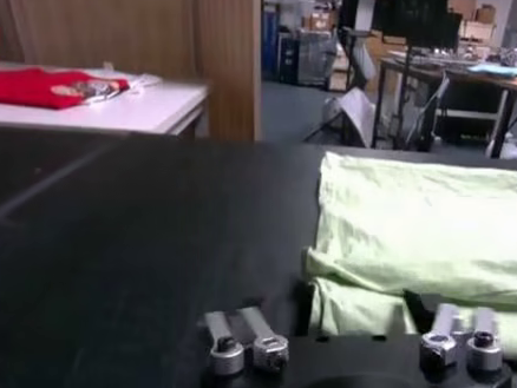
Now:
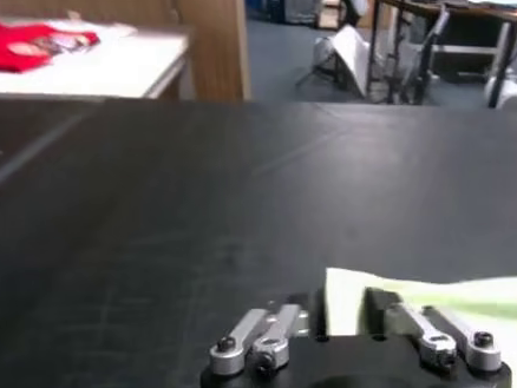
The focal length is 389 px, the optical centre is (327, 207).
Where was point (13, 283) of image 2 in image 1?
[46, 270]
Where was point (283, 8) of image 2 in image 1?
[296, 71]
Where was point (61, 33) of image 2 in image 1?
[97, 79]
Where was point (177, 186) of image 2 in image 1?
[192, 204]
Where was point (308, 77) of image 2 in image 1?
[316, 133]
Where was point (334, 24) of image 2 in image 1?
[343, 86]
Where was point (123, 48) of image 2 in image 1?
[149, 94]
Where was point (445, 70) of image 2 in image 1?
[448, 132]
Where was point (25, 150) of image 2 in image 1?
[60, 169]
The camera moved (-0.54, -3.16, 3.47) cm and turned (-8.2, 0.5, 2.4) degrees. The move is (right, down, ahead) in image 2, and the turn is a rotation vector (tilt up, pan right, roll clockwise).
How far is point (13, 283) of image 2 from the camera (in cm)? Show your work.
In image 1: (46, 270)
Lens distortion: small
Without the rotation = (46, 270) rotated by (8.2, -0.5, -2.4) degrees = (47, 226)
Parallax in y = 226 - 283 = -57 px
Pixels from centre = 226 - 207 = 19 px
Depth = (focal length * move down - pixels from centre * move ahead) / parallax = (389 * (-3.16) - 19 * 3.47) / (-57) = (-1229.24 - 65.93) / (-57) = -1295.17 / (-57) = 22.7 cm
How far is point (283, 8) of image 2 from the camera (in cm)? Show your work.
In image 1: (296, 71)
Lens distortion: small
Without the rotation = (296, 71) rotated by (8.2, -0.5, -2.4) degrees = (283, 6)
Parallax in y = 6 - 8 = -2 px, too small to triangulate
Estimated depth: about 585.7 cm
